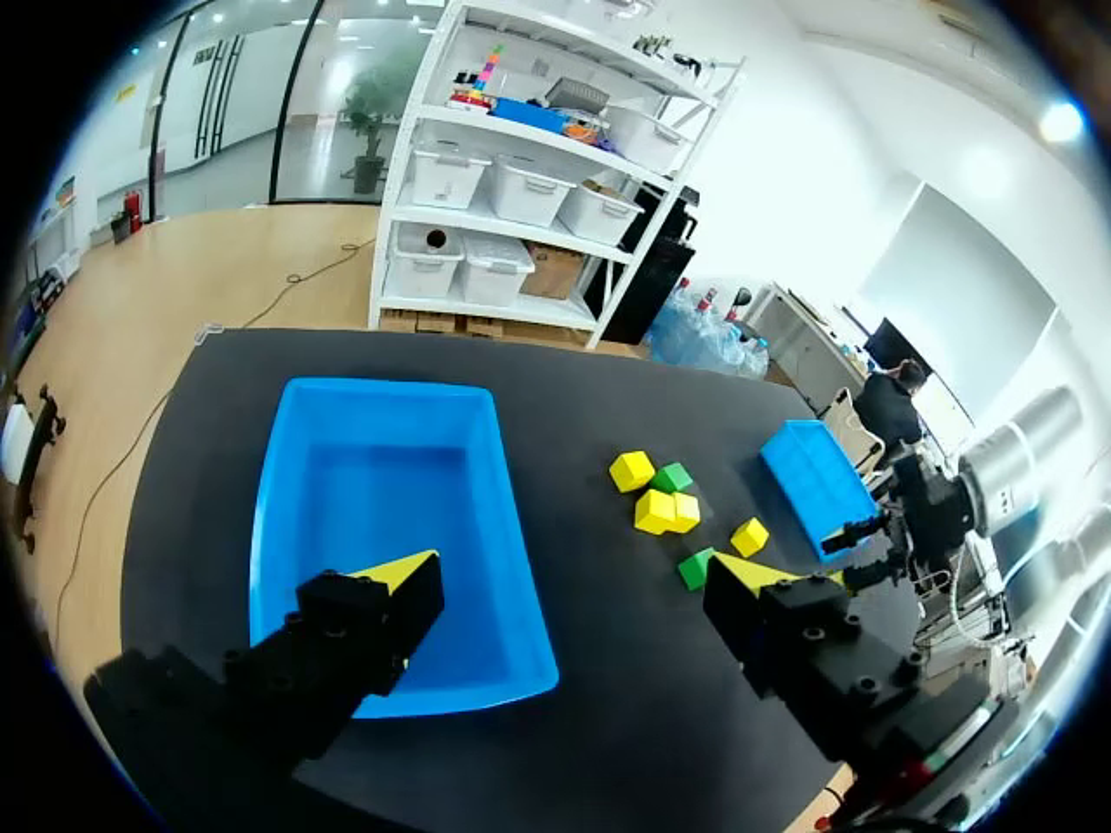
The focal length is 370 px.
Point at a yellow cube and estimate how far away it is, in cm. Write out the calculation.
Position in the image: (631, 469)
Endpoints: (613, 479), (650, 460)
Size in the image = √((650 − 613)² + (479 − 460)²) = 42 px
Actual size ≈ 4.4 cm
Depth = focal length × actual size ÷ size in the image = 370 × 4.4 ÷ 42 = 38.8 cm
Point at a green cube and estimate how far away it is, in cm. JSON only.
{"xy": [672, 478], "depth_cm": 37.7}
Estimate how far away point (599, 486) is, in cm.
36.9
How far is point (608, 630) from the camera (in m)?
0.27
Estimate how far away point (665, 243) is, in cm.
159.4
